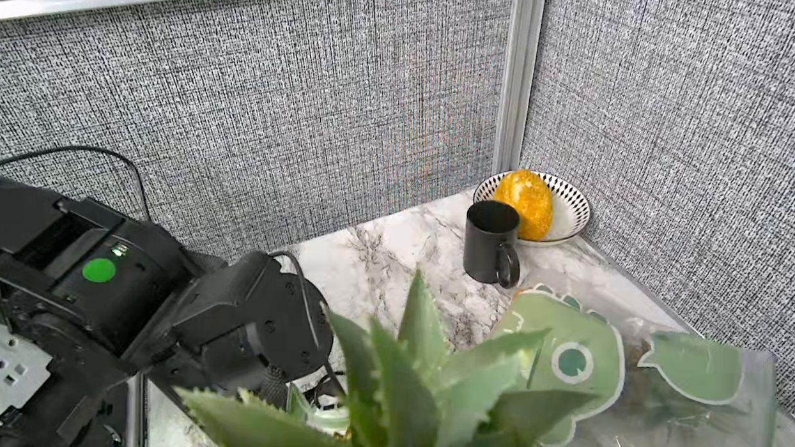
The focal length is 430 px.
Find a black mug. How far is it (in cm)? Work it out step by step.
Position in the image: (492, 221)
Endpoints: (464, 244), (514, 244)
Size in the image = 514 - 464 = 50 px
True size ≈ 7.8 cm
Distance = focal length · true size / size in the image = 430 · 7.8 / 50 = 67.1 cm
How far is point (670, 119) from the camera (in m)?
0.614
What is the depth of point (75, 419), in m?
0.419
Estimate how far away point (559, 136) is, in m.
0.829
